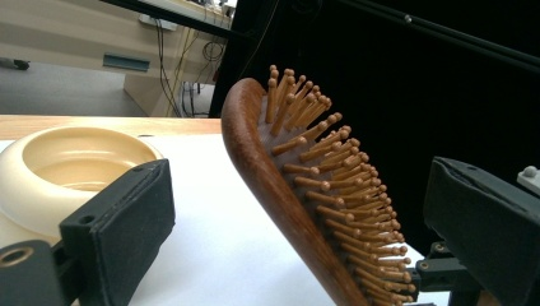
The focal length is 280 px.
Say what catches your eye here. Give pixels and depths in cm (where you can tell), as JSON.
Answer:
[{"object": "bowl", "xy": [69, 167], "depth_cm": 20.2}, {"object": "brush", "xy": [287, 191]}]

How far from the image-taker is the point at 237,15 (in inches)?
50.75

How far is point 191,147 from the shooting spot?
1.442ft

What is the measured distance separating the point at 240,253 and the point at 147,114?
166.0 cm

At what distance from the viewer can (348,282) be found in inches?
4.44

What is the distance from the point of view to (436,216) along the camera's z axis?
8.7cm

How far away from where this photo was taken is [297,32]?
1.408m

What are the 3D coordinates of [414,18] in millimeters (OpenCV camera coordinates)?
(526, -491, 1000)

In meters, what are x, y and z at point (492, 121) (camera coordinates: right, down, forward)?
(0.748, -0.106, 0.924)

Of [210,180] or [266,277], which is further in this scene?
[210,180]

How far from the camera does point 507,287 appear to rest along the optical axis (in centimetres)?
6.5

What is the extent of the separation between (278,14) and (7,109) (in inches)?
52.41

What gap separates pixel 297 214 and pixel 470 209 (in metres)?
0.052

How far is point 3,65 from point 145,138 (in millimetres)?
1803

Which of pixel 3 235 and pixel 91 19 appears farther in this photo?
pixel 91 19

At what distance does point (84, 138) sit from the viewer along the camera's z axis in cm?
20.5

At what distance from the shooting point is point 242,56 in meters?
1.387

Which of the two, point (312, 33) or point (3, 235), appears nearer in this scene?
point (3, 235)
